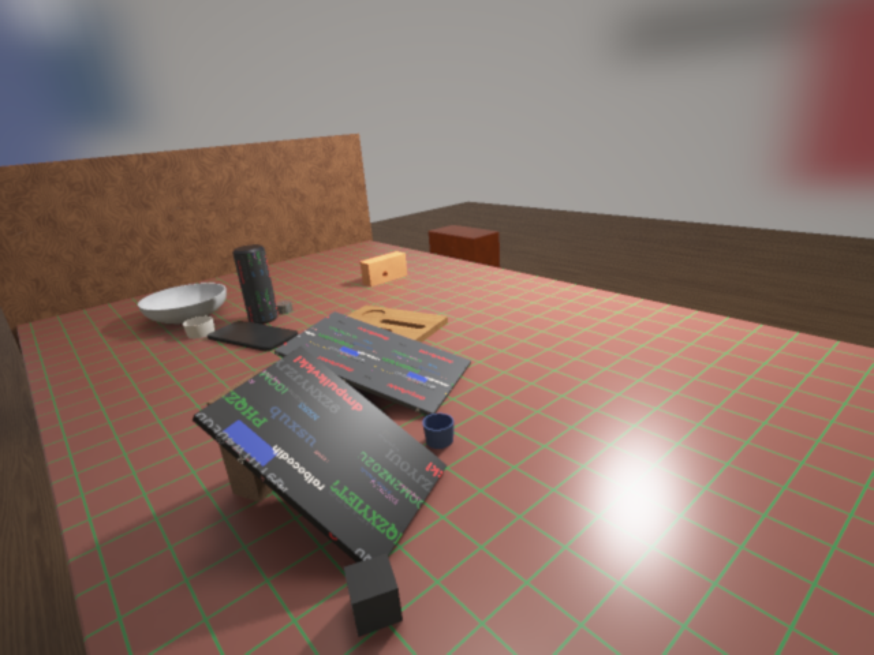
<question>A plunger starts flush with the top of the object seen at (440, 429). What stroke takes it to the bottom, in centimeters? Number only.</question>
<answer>1.8</answer>
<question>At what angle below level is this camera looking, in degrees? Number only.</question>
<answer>22</answer>
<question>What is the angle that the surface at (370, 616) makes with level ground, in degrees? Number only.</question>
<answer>90</answer>
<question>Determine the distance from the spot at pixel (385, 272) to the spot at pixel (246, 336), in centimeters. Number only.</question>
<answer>35.0</answer>
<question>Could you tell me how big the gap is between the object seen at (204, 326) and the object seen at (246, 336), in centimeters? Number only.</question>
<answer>0.8</answer>
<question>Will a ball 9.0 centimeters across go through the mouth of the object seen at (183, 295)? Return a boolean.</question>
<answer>true</answer>
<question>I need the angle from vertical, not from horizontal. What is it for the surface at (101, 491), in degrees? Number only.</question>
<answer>90</answer>
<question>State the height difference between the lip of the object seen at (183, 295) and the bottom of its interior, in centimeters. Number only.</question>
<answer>4.1</answer>
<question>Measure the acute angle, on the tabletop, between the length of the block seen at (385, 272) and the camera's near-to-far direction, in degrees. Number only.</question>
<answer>49</answer>
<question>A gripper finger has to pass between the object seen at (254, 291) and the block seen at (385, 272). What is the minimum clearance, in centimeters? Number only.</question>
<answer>20.9</answer>
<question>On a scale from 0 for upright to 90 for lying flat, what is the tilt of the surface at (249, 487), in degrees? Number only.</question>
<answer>1</answer>
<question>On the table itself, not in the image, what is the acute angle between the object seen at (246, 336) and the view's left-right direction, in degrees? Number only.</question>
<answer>30</answer>
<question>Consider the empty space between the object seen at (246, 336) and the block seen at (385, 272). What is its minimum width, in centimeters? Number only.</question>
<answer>25.3</answer>
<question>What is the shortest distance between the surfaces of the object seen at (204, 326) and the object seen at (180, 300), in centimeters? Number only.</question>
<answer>1.7</answer>
